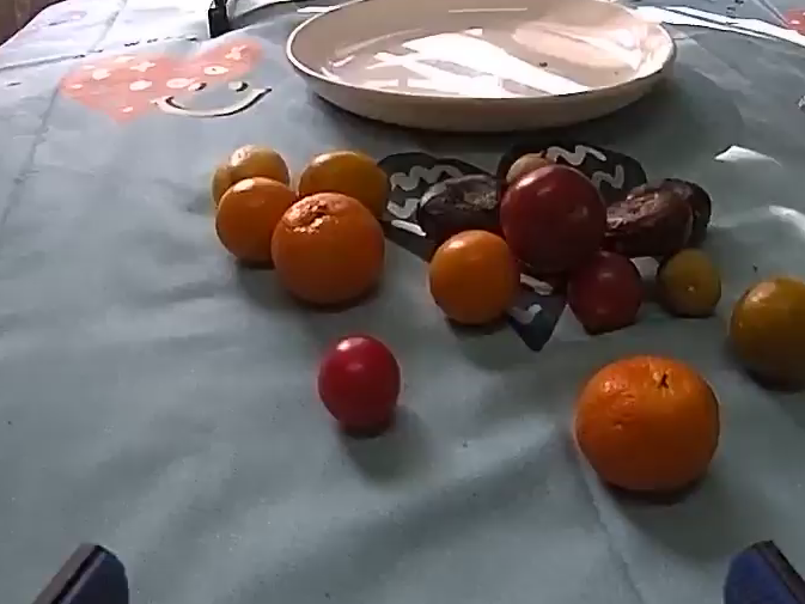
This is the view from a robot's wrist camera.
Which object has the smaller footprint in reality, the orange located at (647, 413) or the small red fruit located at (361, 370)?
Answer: small red fruit
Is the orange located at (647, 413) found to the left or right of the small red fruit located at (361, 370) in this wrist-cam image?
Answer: right
